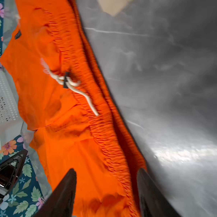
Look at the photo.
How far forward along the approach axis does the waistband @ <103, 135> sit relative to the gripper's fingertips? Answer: About 2.9 in
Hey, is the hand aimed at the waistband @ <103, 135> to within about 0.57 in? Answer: No
